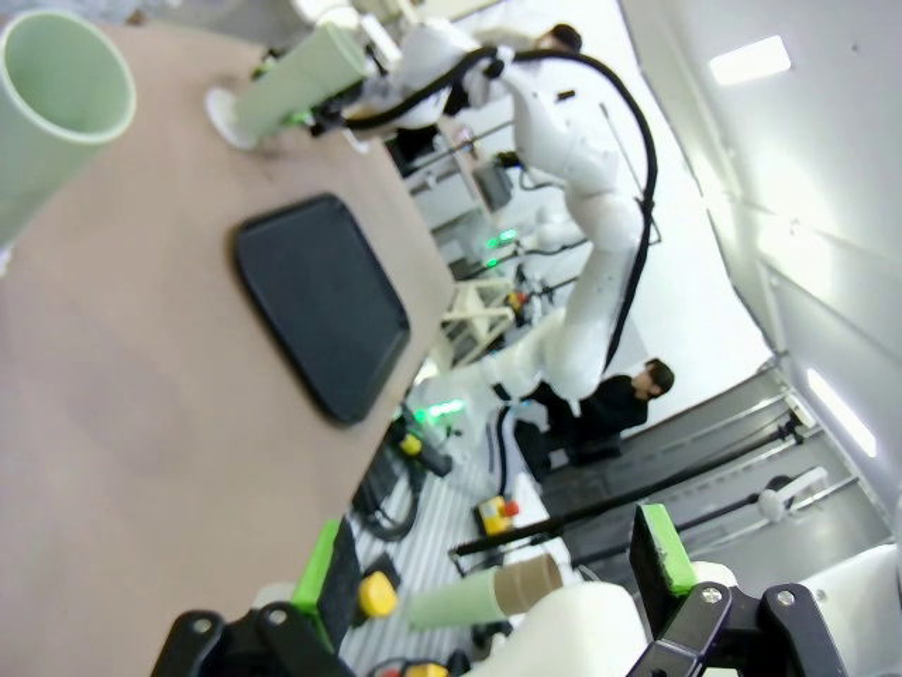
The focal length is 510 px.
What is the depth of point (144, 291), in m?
0.367
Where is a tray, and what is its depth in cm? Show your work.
Pixel: (322, 303)
Edge pixels: (276, 211), (378, 393)
Span in the image = √((378 - 276)² + (393 - 211)²) = 209 px
Real span ≈ 26.9 cm
Distance = focal length · real span / span in the image = 510 · 26.9 / 209 = 65.6 cm
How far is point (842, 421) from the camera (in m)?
3.064
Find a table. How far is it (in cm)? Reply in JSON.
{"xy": [126, 423], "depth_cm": 30.9}
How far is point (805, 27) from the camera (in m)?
1.624
